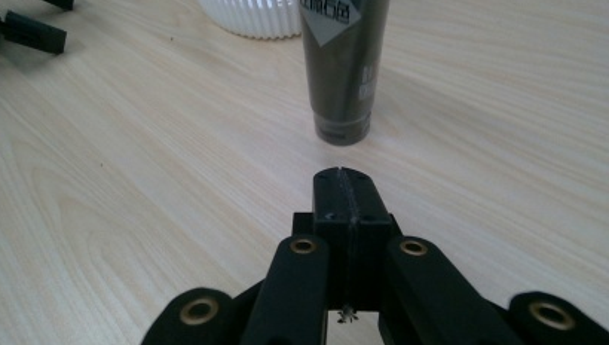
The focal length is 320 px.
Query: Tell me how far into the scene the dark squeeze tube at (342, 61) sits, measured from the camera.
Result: 0.158 metres from the camera.
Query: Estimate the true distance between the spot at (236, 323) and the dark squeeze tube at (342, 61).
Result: Just about 0.133 metres.
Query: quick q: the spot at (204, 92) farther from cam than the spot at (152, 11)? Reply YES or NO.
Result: NO.
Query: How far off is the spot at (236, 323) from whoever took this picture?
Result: Close to 0.057 metres.
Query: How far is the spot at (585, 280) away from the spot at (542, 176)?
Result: Close to 0.059 metres.
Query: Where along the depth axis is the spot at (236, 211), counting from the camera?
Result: It's 0.193 metres away.
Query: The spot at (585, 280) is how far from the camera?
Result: Looks like 0.153 metres.
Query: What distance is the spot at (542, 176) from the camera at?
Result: 0.184 metres or so.
